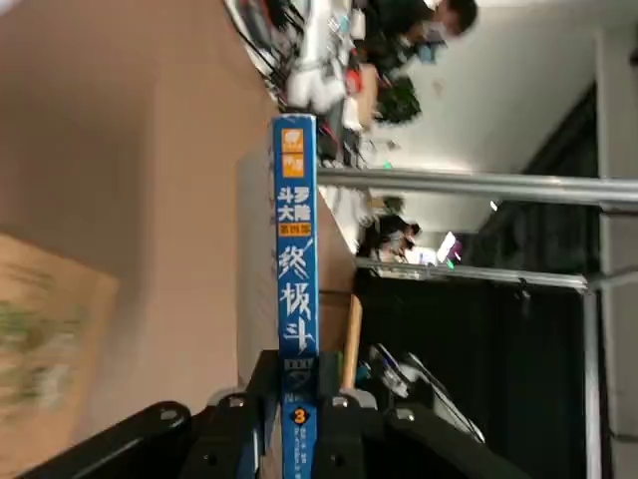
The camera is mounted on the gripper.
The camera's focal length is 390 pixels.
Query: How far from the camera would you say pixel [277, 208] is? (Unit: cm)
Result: Around 12.9 centimetres.
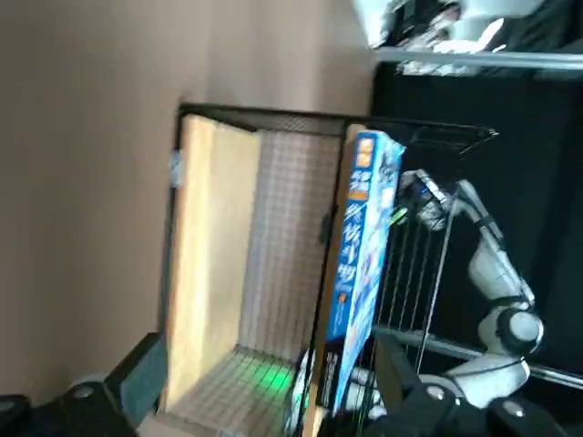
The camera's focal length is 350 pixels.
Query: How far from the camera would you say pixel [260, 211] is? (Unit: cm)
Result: Around 47.4 centimetres.
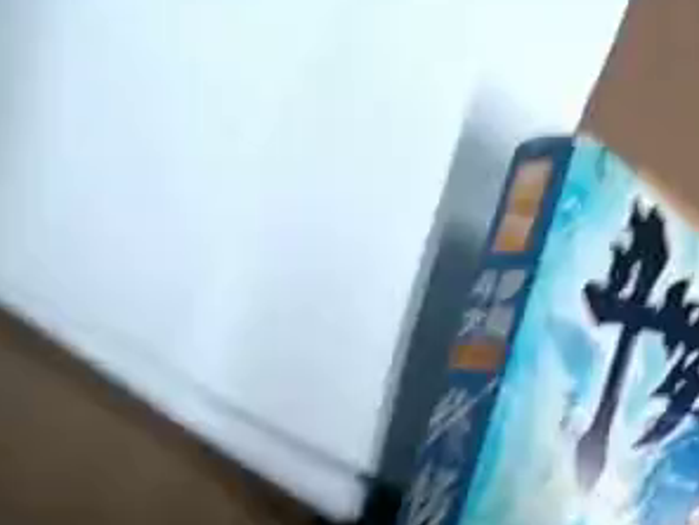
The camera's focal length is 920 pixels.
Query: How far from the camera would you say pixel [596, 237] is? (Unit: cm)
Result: Around 16.3 centimetres.
